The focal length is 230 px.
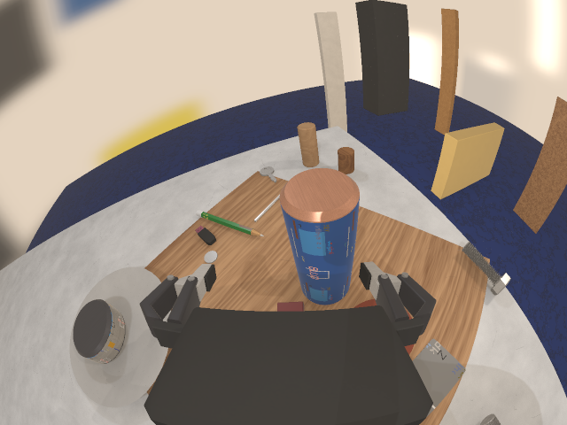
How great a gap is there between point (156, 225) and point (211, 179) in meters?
0.143

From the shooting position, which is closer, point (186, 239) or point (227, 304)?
point (227, 304)

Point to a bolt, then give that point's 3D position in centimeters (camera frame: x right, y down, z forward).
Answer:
[487, 269], at (23.4, 6.5, 17.7)

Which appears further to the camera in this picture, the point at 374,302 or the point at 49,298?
the point at 49,298

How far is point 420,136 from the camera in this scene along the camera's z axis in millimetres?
2169

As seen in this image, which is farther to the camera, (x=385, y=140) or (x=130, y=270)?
(x=385, y=140)

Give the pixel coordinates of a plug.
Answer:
[205,235]

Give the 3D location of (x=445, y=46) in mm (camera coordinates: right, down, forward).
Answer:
(1729, -1776, 1495)

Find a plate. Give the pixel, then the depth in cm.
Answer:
[135, 348], 19.7 cm

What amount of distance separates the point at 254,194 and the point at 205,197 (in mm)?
96

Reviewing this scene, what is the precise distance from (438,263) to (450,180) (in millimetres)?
1569

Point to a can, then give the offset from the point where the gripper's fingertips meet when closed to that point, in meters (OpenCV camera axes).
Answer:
(322, 231), offset (0.020, -0.030, -0.020)

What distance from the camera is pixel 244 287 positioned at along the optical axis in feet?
0.819

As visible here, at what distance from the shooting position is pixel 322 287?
185 mm

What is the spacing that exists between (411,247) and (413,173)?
1.815 m

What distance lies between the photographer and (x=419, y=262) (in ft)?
0.745

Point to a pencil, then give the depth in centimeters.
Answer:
[228,223], 31.7 centimeters

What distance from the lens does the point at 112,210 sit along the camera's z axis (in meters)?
0.440

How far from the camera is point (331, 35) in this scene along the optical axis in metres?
1.438

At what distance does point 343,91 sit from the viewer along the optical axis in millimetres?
1808

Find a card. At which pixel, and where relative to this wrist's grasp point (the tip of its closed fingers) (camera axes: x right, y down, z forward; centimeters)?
[438, 371], offset (14.1, 10.6, -1.6)

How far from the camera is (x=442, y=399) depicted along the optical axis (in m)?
0.116

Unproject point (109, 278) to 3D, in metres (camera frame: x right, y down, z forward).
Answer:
(-0.268, 0.102, 0.264)
